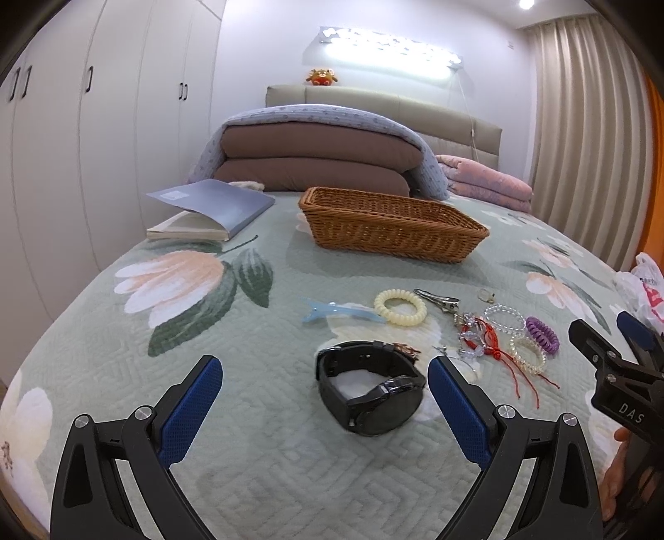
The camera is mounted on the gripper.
<question>Which is closer to the camera if you compare the spot at (164,122) and the spot at (261,334)?</question>
<answer>The spot at (261,334).</answer>
<question>Please give distance of the spot at (284,268) from the spot at (202,264).</question>
<answer>0.108 m.</answer>
<question>What depth would a depth sensor at the camera report for the spot at (283,226)?</question>
<answer>0.439 m.</answer>
<question>What's the camera's distance to the spot at (373,269)?</question>
<answer>0.320 m.</answer>
